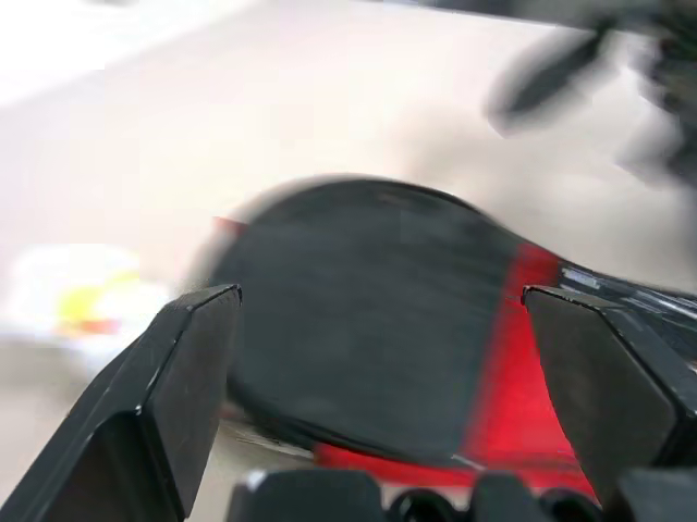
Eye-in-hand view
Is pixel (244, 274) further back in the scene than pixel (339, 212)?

No

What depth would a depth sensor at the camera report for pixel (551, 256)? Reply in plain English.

0.247 m or so.

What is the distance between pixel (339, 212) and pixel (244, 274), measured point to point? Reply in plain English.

The distance is about 0.073 m.

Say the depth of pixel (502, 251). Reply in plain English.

It's about 0.249 m away.

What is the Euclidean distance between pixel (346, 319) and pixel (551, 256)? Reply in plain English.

Straight line: 0.127 m.

